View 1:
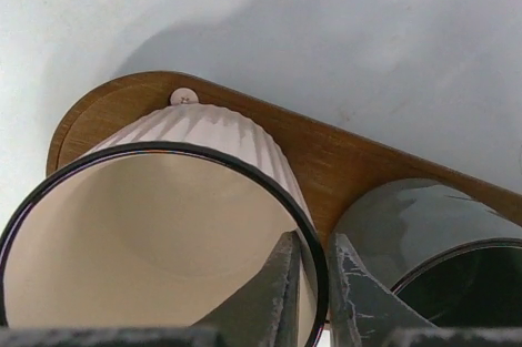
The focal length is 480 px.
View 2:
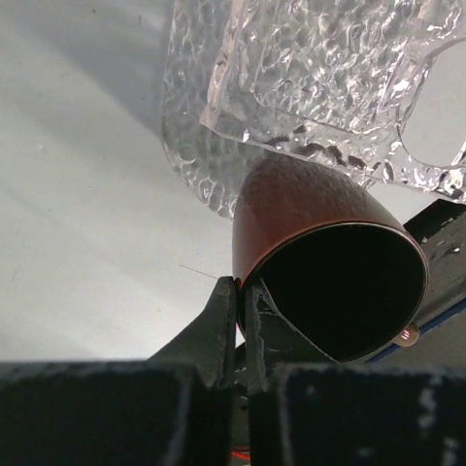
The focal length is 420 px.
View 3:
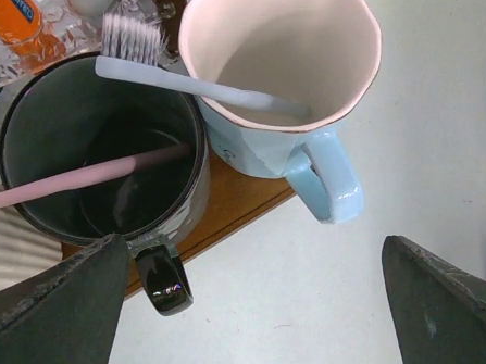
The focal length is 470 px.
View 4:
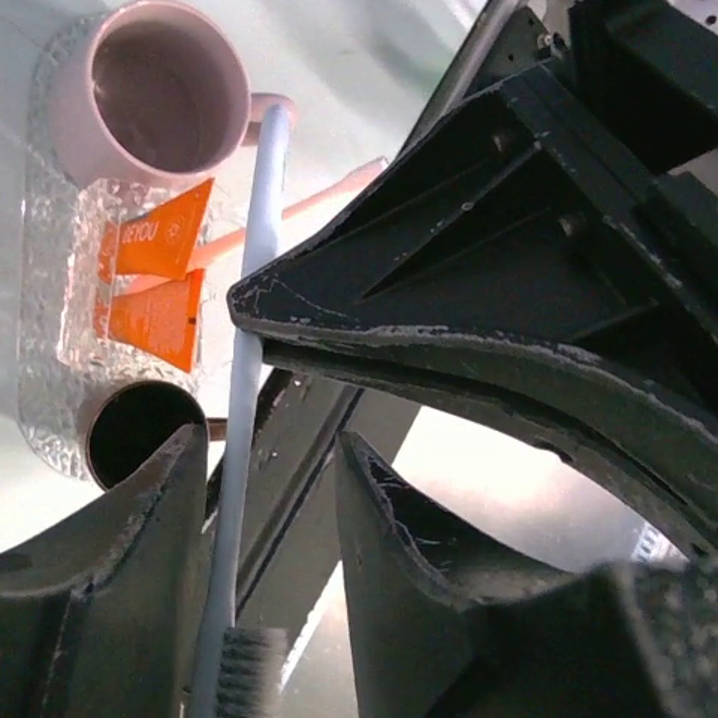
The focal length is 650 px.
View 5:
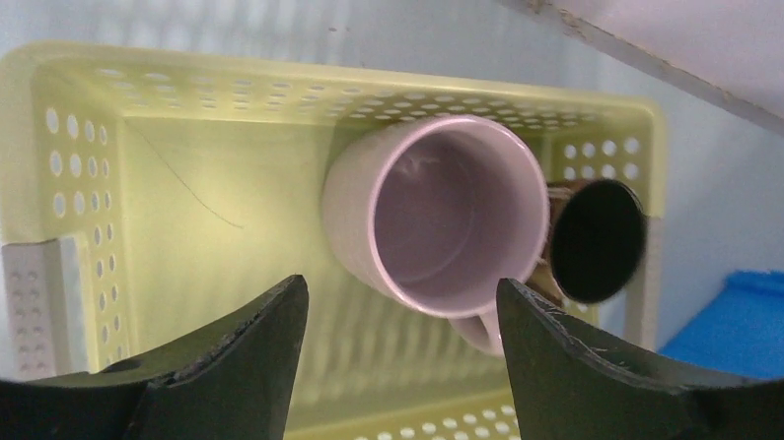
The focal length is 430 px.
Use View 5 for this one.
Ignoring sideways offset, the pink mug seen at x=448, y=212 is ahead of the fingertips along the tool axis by 107 millimetres.
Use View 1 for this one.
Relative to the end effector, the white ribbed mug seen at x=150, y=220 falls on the left.
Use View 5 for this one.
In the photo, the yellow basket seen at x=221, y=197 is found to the left of the gripper.
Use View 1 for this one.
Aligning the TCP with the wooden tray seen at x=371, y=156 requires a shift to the right.
